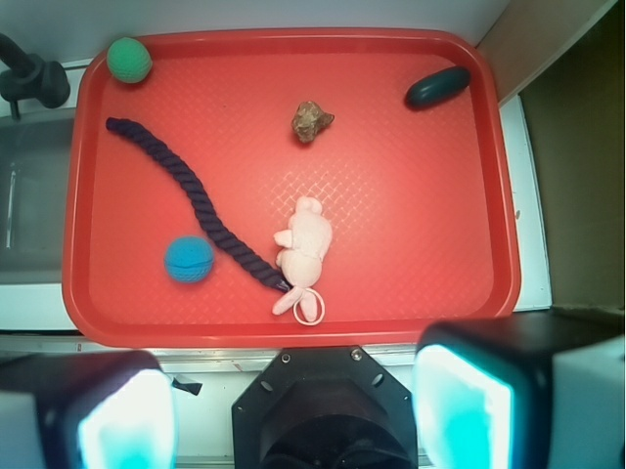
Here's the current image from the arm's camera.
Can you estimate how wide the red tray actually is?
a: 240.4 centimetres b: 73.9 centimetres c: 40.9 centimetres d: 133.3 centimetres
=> c
